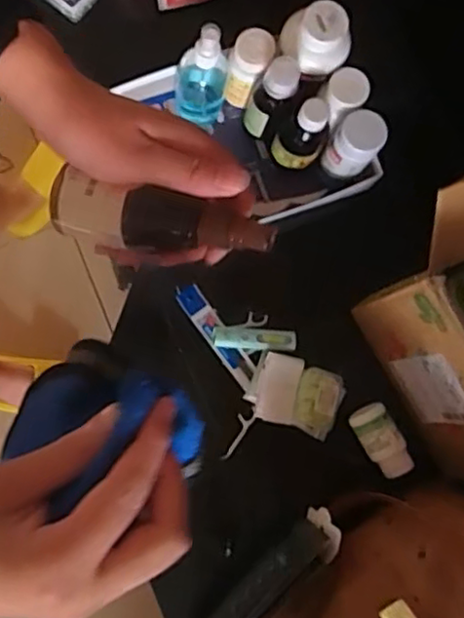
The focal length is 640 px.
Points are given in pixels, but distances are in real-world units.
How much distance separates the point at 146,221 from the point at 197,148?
4.6 cm

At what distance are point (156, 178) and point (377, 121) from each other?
0.418 m

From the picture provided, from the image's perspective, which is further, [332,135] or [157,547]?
[332,135]

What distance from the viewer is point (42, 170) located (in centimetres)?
111.7

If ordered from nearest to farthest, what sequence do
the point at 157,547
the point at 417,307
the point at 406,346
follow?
the point at 157,547 → the point at 417,307 → the point at 406,346

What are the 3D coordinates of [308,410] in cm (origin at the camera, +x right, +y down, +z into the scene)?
(7.8, 10.7, 71.1)

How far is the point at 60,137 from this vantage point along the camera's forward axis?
0.314 metres

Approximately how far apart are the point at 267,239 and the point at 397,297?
1.060 feet

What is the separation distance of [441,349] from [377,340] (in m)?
0.120

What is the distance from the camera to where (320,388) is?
28.31 inches

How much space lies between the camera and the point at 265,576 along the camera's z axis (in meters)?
0.662

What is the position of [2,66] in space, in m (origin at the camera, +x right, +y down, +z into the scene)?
(-0.118, -0.125, 0.308)

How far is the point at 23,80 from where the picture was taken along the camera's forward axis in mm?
309

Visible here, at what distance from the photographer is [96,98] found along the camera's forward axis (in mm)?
313

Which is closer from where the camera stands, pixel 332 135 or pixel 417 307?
pixel 417 307

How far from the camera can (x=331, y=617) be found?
0.616 metres

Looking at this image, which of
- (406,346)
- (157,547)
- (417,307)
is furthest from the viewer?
(406,346)

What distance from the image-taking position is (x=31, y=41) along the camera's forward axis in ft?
1.007

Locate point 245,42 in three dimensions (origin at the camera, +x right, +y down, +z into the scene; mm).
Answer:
(12, -285, 675)

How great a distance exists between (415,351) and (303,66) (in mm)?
314

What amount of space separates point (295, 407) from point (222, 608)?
0.216 m

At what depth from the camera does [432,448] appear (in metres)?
0.731
